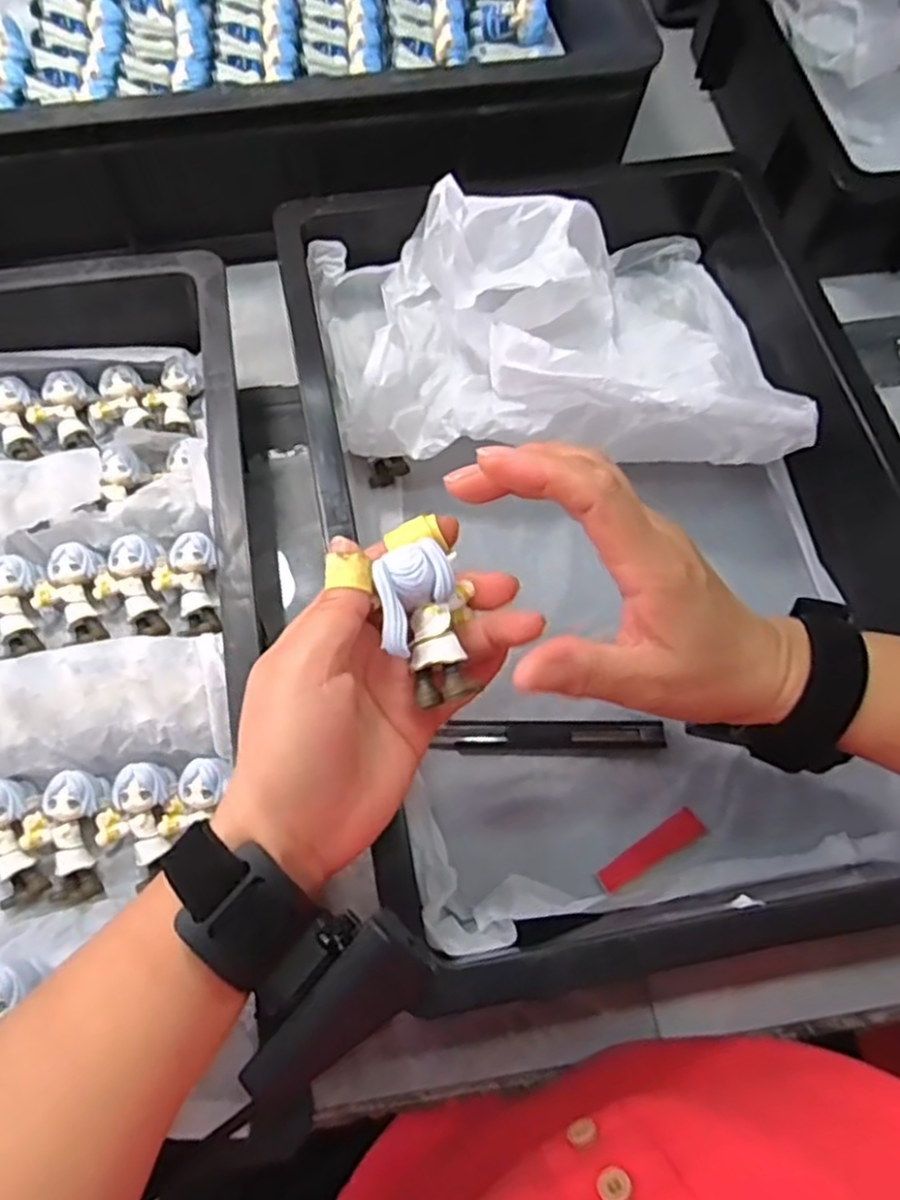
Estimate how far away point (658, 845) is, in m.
0.383
